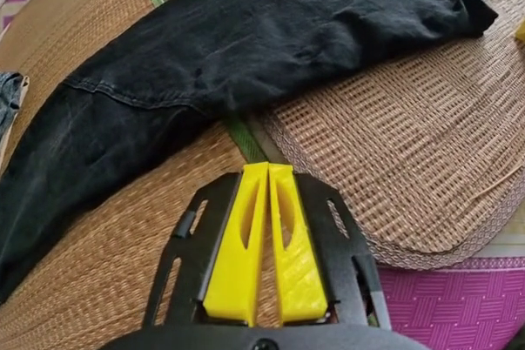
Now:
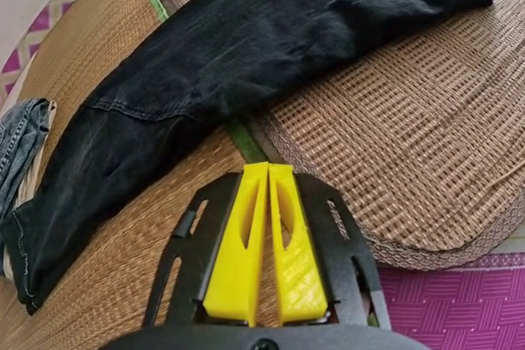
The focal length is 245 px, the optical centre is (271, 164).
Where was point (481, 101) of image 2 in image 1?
[468, 122]
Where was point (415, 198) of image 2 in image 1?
[410, 204]
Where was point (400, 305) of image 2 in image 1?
[394, 302]
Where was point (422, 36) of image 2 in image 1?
[419, 57]
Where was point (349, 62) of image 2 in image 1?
[352, 73]
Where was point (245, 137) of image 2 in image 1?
[245, 135]
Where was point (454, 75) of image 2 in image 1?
[445, 96]
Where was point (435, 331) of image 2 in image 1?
[424, 325]
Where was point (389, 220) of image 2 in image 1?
[388, 224]
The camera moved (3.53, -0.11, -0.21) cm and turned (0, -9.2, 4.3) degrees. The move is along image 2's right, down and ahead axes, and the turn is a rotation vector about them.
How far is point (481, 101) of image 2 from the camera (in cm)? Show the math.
In image 1: (468, 122)
Lens distortion: too large to triangulate
Estimated depth ~ 16.0 cm
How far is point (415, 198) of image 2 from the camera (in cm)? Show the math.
In image 1: (410, 204)
Lens distortion: too large to triangulate
Estimated depth ~ 15.6 cm
